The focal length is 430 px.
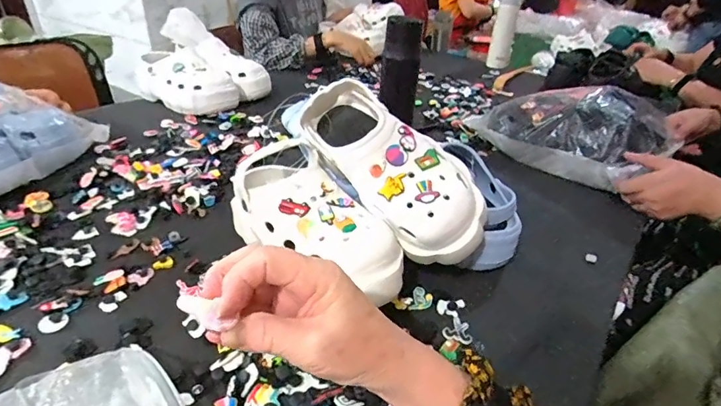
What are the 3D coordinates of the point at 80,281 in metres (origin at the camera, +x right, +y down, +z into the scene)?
(-0.309, 0.087, 0.487)

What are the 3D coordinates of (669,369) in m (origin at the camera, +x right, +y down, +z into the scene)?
(0.440, 0.237, 0.603)

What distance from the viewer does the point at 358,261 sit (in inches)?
16.48

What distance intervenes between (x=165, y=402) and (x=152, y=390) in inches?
0.67

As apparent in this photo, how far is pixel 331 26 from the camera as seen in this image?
4.874 ft

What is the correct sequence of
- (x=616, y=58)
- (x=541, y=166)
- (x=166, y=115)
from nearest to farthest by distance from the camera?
(x=541, y=166)
(x=166, y=115)
(x=616, y=58)

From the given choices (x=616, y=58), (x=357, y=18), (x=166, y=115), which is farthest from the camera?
(x=357, y=18)

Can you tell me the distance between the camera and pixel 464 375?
28.9cm

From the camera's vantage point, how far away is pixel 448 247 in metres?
0.45

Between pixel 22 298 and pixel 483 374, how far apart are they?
0.47 metres

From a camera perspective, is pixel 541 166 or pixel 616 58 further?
pixel 616 58

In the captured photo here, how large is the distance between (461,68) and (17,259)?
1447 mm

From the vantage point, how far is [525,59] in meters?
2.51

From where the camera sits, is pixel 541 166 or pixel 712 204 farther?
pixel 541 166

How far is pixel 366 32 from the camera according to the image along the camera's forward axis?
1415mm

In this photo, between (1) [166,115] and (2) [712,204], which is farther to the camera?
(1) [166,115]

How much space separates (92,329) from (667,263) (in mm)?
965

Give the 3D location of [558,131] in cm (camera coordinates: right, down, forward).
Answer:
(36.0, -12.9, 77.7)

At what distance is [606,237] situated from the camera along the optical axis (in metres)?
0.77

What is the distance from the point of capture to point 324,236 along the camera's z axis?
0.43 metres

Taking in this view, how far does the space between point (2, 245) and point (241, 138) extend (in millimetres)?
395

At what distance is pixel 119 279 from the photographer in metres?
0.49

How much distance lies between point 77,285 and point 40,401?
188 mm
